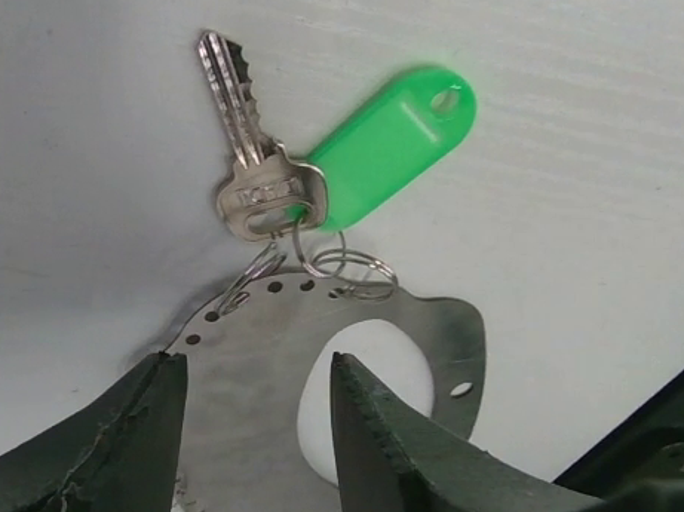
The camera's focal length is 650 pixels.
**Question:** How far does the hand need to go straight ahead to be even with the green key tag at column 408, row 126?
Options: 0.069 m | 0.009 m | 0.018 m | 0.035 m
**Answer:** 0.035 m

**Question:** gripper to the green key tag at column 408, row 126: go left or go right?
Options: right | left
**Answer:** right

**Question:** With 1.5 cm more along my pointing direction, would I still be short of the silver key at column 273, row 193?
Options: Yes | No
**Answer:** Yes

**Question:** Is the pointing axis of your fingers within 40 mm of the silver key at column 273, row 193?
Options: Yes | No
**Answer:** Yes

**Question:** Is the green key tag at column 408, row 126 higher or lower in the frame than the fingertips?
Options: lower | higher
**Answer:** higher

